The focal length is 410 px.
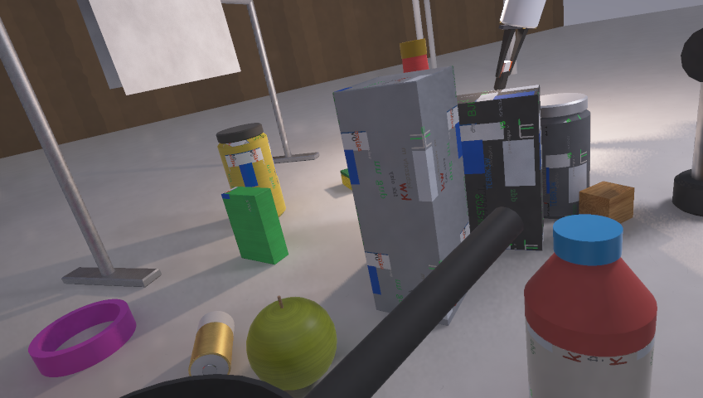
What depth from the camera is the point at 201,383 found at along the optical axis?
20.9 centimetres

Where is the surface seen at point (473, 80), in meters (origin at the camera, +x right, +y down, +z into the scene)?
(0.550, -0.535, 1.822)

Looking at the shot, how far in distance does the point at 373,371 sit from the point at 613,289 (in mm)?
119

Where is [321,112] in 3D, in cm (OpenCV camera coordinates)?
(-13.4, -38.3, 179.0)

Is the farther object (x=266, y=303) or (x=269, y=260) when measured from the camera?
(x=269, y=260)

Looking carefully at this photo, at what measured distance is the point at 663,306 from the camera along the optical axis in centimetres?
32.3

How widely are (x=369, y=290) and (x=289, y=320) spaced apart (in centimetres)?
14.3

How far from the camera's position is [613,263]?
0.639 ft

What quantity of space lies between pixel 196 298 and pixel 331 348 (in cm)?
24.0

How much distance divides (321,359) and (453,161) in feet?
0.622

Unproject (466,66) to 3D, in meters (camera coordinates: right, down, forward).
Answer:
(0.697, -0.802, 2.458)

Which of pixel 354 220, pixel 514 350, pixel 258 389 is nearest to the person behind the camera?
pixel 258 389

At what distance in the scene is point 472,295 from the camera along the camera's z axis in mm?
383

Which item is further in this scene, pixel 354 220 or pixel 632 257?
pixel 354 220

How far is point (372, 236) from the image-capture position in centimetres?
35.5

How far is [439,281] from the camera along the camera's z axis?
220mm

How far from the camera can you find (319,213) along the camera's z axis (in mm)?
656

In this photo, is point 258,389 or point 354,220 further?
point 354,220

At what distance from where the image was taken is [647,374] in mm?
202

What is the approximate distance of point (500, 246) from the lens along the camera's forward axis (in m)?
0.240

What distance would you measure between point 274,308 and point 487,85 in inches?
59.00

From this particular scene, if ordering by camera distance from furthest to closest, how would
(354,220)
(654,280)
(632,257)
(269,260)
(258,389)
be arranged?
(354,220)
(269,260)
(632,257)
(654,280)
(258,389)

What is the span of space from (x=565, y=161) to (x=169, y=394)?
0.440 meters
